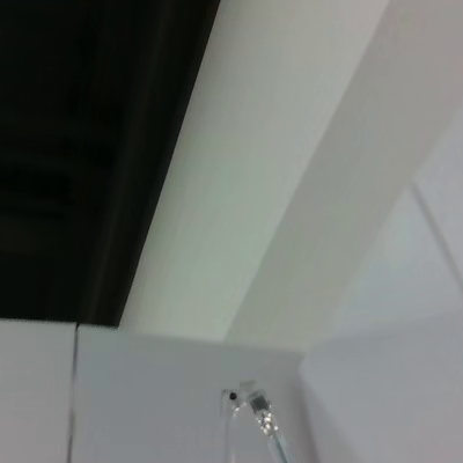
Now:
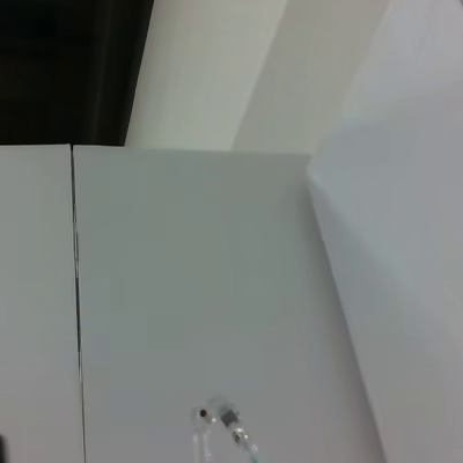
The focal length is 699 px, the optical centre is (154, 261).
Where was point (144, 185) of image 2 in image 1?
[141, 371]
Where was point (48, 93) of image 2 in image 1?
[55, 250]
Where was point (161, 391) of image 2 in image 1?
out of view
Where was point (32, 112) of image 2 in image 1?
[38, 267]
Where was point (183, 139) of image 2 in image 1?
[181, 312]
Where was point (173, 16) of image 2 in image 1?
[180, 197]
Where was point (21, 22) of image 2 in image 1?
[38, 186]
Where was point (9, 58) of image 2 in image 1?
[23, 216]
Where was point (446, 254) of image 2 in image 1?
out of view
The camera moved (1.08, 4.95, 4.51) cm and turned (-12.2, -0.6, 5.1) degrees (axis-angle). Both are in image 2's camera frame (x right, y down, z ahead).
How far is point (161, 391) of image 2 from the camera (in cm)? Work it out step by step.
Match in image 1: out of view, so can't triangulate
Depth ~ 85.1 cm
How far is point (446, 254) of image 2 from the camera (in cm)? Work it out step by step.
Match in image 1: out of view, so can't triangulate
Depth ~ 70.8 cm
